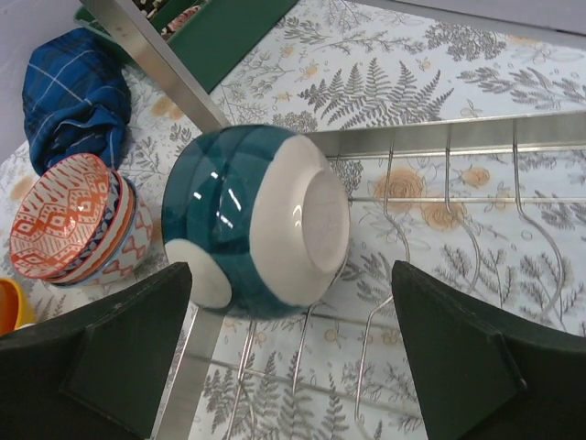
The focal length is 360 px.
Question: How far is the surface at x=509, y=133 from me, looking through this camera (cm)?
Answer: Judging by eye, the surface at x=509, y=133 is 21.0 centimetres from the camera.

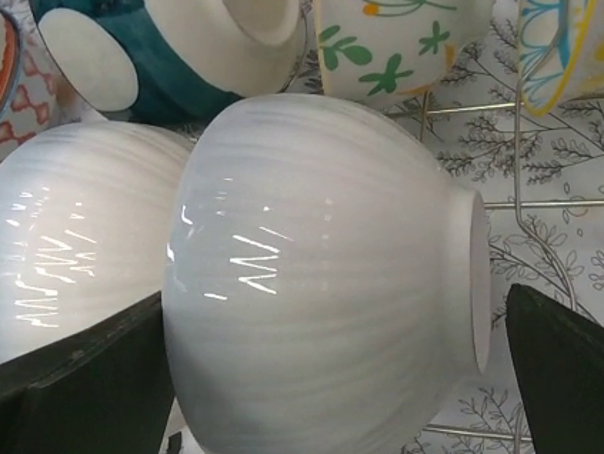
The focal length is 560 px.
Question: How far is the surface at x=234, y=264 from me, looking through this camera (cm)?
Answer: Judging by eye, the surface at x=234, y=264 is 12.6 centimetres from the camera.

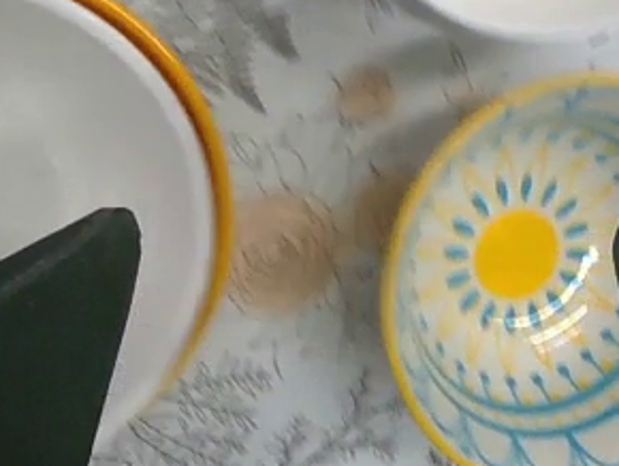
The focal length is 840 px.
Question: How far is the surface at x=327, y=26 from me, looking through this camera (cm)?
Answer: Judging by eye, the surface at x=327, y=26 is 25.6 centimetres from the camera.

